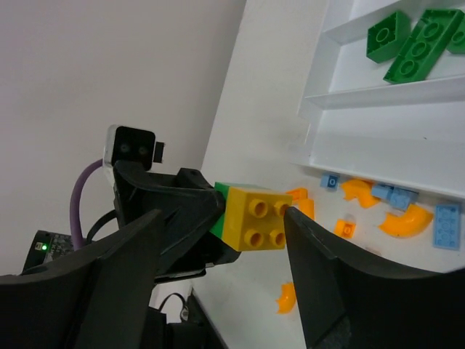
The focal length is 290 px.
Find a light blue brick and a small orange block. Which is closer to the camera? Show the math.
Light blue brick: pixel (446, 236), depth ≈ 20.3 cm
Small orange block: pixel (344, 229), depth ≈ 27.4 cm
Comparison: 20.3 < 27.4
Answer: light blue brick
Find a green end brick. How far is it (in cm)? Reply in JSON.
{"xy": [388, 35], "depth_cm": 26.0}
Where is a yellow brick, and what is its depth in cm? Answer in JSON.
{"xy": [254, 221], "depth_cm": 14.8}
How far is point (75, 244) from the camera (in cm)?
24.3
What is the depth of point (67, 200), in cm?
65.4
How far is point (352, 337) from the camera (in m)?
0.07
